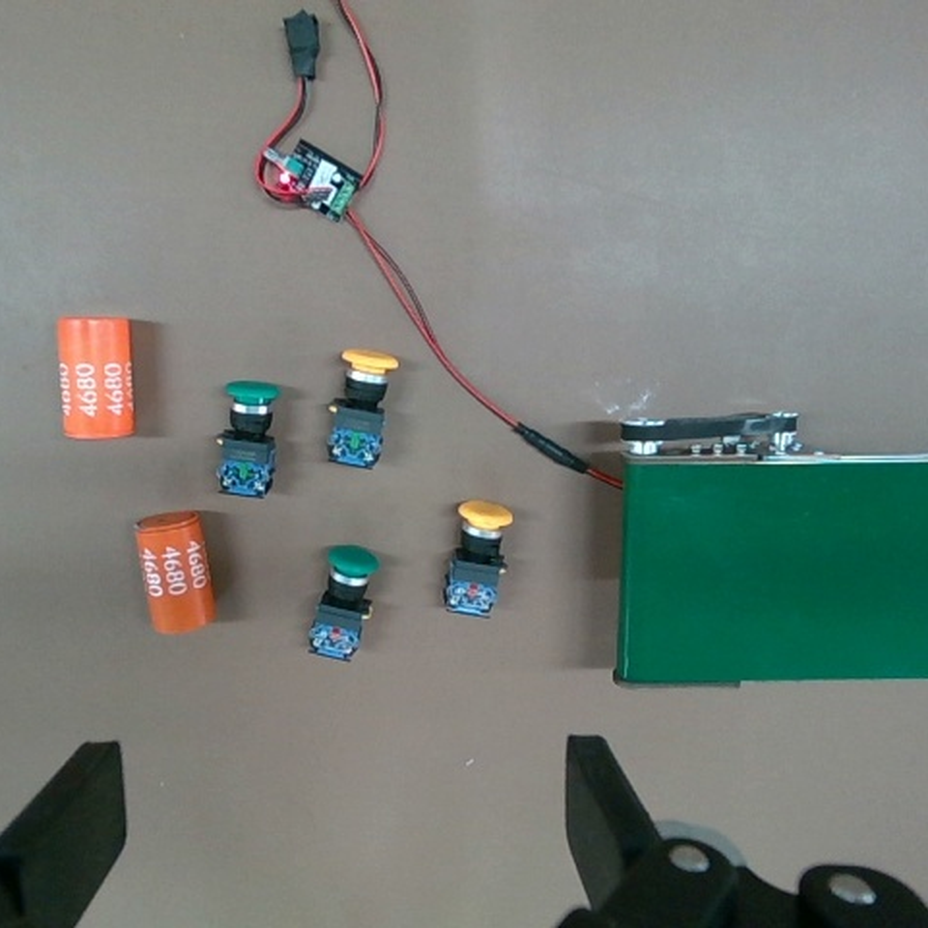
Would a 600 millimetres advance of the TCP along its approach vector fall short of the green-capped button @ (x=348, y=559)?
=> No
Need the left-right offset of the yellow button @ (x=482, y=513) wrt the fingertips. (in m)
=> 0.069 metres right
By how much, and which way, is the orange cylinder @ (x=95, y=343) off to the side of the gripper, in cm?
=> 19.0 centimetres left
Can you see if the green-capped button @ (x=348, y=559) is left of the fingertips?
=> Yes
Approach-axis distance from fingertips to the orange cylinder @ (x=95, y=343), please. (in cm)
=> 34.2 centimetres
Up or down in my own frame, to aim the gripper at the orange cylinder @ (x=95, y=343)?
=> Up
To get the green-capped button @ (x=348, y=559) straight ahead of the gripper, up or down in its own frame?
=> Down
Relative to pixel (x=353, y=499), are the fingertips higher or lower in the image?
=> Lower
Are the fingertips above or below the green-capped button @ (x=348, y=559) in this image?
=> Below
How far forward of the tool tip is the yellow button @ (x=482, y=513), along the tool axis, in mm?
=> 361 millimetres
